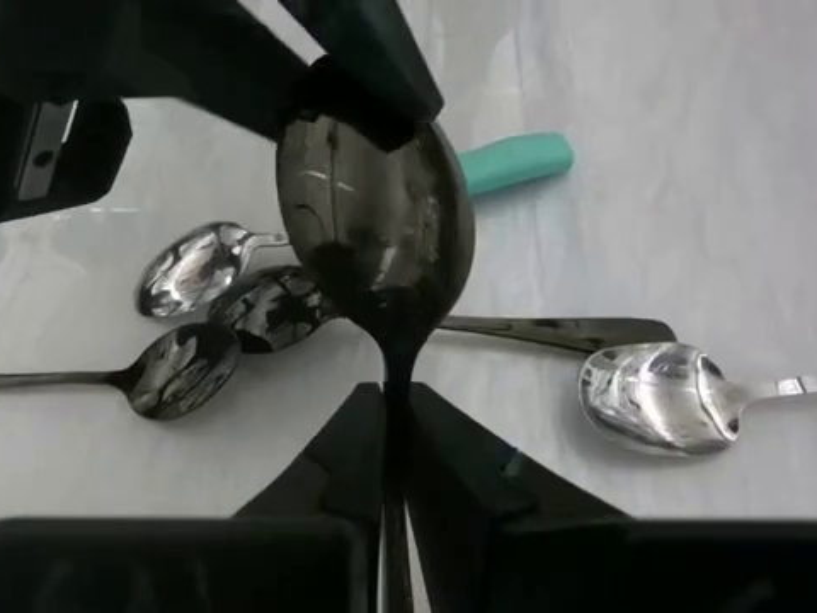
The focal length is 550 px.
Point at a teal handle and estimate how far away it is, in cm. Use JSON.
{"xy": [519, 162], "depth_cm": 22.2}
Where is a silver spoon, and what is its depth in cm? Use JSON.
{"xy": [656, 404], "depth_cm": 16.0}
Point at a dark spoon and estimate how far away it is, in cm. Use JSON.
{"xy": [43, 382], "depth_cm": 22.7}
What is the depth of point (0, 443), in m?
0.22
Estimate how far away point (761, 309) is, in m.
0.19
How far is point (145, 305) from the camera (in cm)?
23.5
